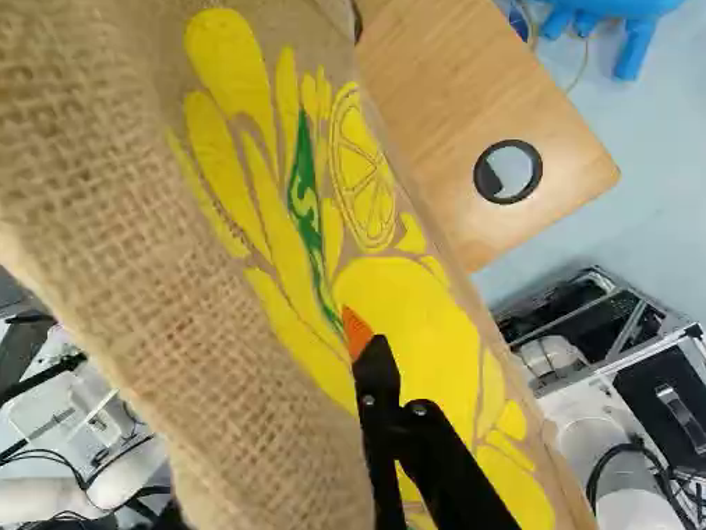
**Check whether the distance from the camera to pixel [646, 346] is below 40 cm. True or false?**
False

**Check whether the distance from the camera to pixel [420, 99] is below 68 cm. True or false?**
True

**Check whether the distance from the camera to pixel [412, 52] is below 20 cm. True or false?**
False

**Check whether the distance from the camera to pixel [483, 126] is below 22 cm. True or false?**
False

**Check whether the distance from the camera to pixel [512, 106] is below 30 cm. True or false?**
False

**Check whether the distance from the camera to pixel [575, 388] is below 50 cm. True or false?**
False

